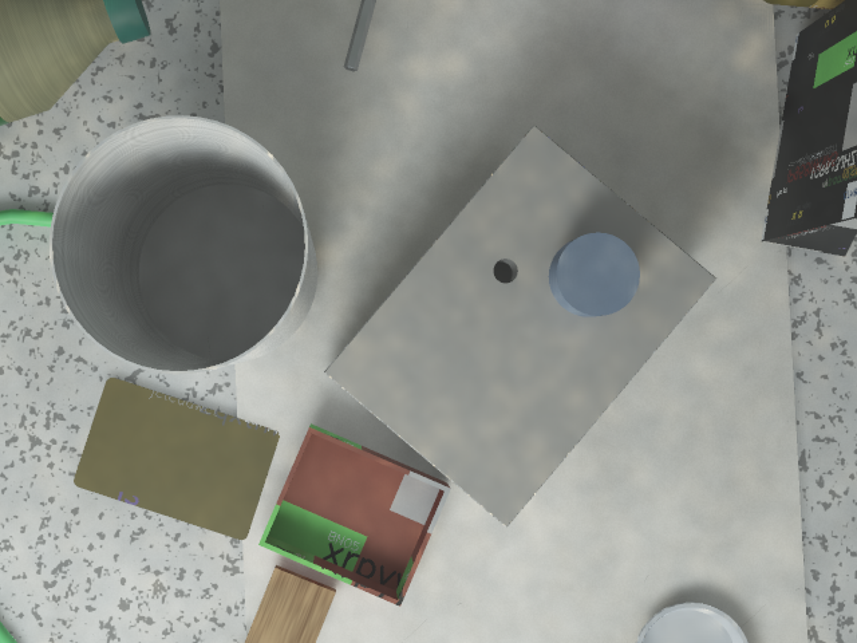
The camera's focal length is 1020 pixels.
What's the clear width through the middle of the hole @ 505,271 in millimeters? 10 mm
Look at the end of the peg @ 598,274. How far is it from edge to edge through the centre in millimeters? 33 mm
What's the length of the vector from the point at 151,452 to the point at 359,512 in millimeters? 101 mm
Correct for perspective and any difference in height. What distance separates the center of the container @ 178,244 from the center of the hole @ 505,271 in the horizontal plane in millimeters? 122 mm
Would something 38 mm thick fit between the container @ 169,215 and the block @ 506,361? nope
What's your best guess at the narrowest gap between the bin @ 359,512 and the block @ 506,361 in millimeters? 4 mm
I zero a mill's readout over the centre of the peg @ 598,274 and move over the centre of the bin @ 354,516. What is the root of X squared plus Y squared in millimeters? 143 mm
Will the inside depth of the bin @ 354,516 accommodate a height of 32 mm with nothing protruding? nope
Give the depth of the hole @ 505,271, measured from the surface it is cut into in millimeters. 15 mm
